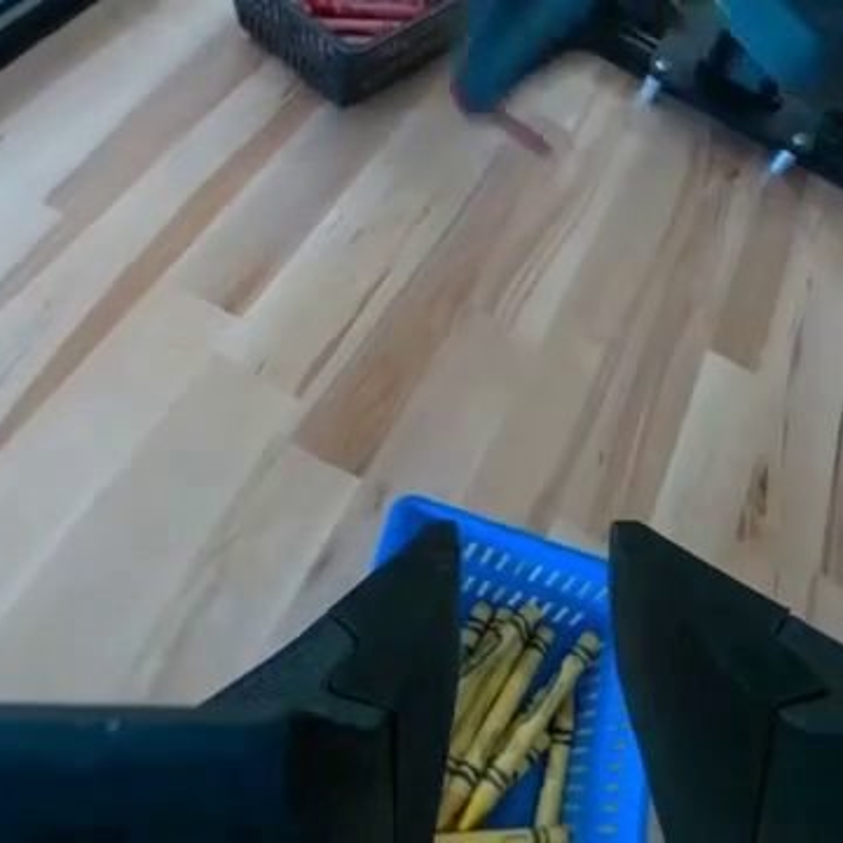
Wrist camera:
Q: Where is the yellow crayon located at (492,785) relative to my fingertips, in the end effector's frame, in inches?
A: Move the gripper 0.1 inches left, 6.7 inches down and 5.0 inches forward.
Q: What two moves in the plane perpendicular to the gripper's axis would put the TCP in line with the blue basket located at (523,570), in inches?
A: To line the gripper up with the blue basket located at (523,570) in its own frame, it should move 0.4 inches right and 4.0 inches down.
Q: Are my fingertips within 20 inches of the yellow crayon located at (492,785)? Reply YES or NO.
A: YES
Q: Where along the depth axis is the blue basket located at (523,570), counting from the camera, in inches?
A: Somewhere near 12.0 inches.
